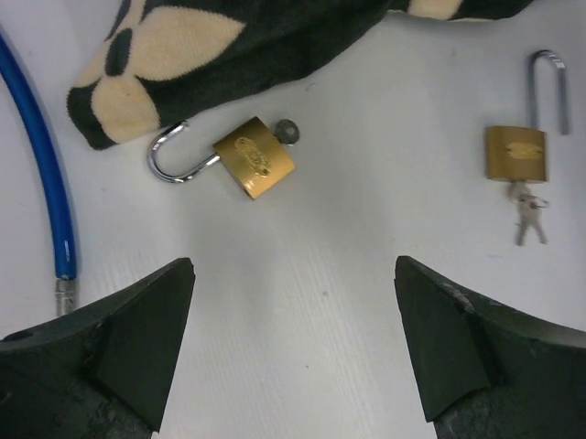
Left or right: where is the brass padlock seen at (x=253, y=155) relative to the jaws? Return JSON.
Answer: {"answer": "left"}
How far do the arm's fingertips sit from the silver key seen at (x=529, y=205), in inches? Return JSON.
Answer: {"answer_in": 10.6}
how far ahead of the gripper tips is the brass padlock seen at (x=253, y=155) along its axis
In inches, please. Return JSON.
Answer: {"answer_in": 4.4}
